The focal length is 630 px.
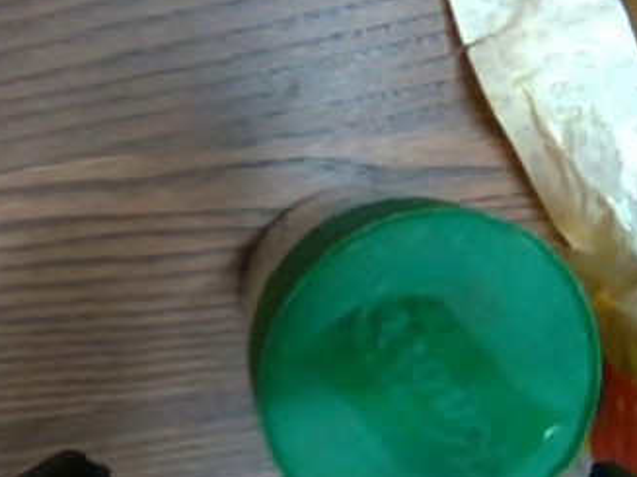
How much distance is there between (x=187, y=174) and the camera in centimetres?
18.8

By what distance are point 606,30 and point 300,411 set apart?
140 millimetres

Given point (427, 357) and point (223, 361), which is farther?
point (223, 361)

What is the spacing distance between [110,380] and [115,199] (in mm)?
55

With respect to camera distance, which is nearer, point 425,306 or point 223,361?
point 425,306

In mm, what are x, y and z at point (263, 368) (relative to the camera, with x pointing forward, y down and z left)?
(114, 24, 10)

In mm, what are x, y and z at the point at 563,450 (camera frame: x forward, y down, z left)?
(121, 42, -48)

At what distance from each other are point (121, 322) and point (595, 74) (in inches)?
6.09

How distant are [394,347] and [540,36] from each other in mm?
114

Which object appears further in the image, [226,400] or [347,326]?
[226,400]

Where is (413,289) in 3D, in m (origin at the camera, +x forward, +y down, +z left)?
(0.115, 0.009, -0.017)

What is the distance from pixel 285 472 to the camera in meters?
0.117

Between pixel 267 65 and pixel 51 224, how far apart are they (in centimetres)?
7.8

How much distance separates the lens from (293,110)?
191mm

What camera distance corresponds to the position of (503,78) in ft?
0.607

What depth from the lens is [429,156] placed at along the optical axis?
198mm

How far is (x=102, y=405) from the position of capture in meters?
0.192

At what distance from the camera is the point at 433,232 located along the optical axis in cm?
11.4

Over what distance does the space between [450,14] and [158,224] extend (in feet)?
0.357

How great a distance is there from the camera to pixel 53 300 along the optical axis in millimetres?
187

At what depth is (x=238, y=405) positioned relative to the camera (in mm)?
198
